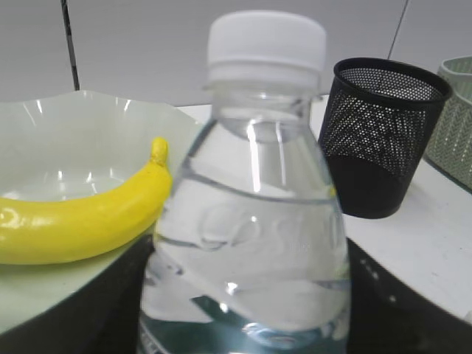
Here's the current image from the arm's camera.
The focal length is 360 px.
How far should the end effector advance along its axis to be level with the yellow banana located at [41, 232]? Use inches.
approximately 2.8 inches
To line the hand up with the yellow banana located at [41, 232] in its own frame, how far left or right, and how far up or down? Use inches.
4.3 inches left, 1.3 inches down
